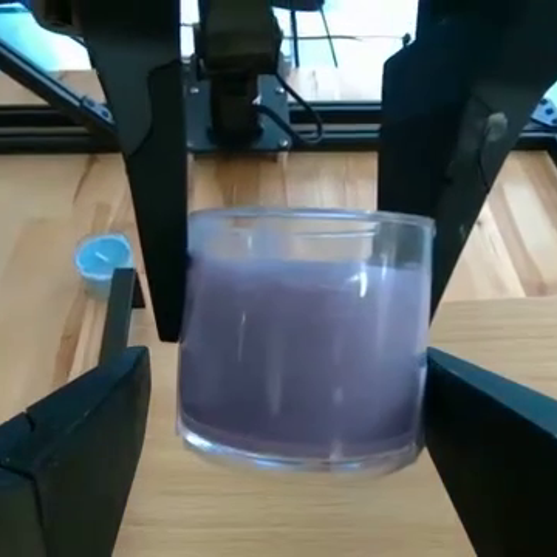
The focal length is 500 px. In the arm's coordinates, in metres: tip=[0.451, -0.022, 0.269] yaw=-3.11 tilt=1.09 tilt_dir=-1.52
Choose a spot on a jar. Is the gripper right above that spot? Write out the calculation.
Jar: pixel (302, 334)
Where the gripper would land: (290, 364)
Offset right in the image: about 0.000 m
Offset up in the image: about -0.013 m, ignoring height (the point only appears above the landing spot because of the viewpoint)
Image right, in the arm's axes = (cos(yaw), sin(yaw)) = (cos(-3.11), sin(-3.11)) = (-1.000, -0.032)
Image up, in the arm's axes = (-sin(yaw), cos(yaw)) = (0.032, -1.000)
Move = offset right * image right + offset up * image up = 0.000 * (-1.000, -0.032) + (-0.013) * (0.032, -1.000) = (0.000, 0.013) m
Target = tip + move = (0.451, -0.022) + (0.000, 0.013) = (0.451, -0.009) m
Distance to move = sqrt(0.000^2 + 0.013^2) = 0.013 m
Lined up (within 0.02 m)? 0.013 < 0.02, so yes
